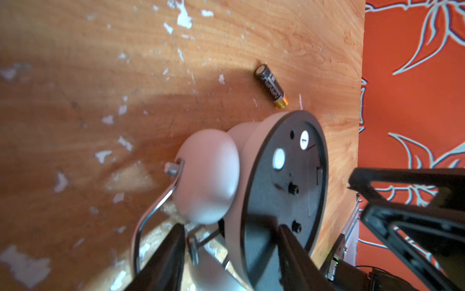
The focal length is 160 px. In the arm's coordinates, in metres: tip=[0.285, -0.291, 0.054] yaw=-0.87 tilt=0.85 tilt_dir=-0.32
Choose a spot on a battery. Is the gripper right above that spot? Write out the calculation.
Battery: pixel (264, 74)
Spot straight below the gripper: (235, 233)
Gap right in the image ≈ 0.060 m
Gap up in the image ≈ 0.104 m
Image right, in the arm's axes = (cos(yaw), sin(yaw)) = (cos(-0.87), sin(-0.87)) = (0.645, -0.764)
Image up, in the arm's axes = (-sin(yaw), cos(yaw)) = (0.764, 0.645)
Move = gap right × image right + gap up × image up = 0.060 × (0.645, -0.764) + 0.104 × (0.764, 0.645) = (0.118, 0.021) m
New position = tip + move = (0.285, -0.291) + (0.118, 0.021) = (0.403, -0.270) m
Distance to move = √(0.118² + 0.021²) = 0.120 m
Lined up (within 0.02 m)? 0.120 ≥ 0.02, so no
